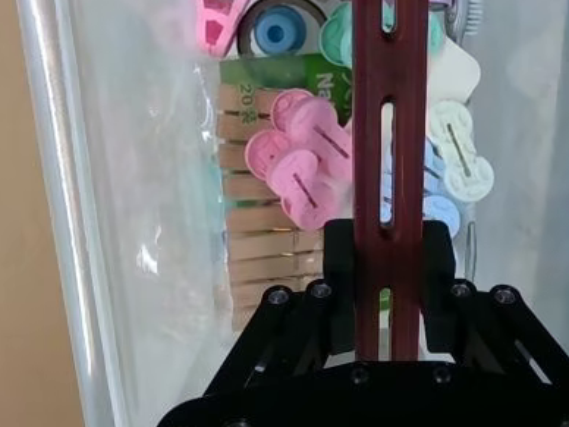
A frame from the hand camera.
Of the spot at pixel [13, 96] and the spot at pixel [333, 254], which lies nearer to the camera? The spot at pixel [333, 254].
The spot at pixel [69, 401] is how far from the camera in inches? Roughly 19.5 inches.
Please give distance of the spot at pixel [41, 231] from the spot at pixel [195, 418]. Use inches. Roughly 14.5 inches.
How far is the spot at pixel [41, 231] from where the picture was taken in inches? Roughly 17.6 inches.
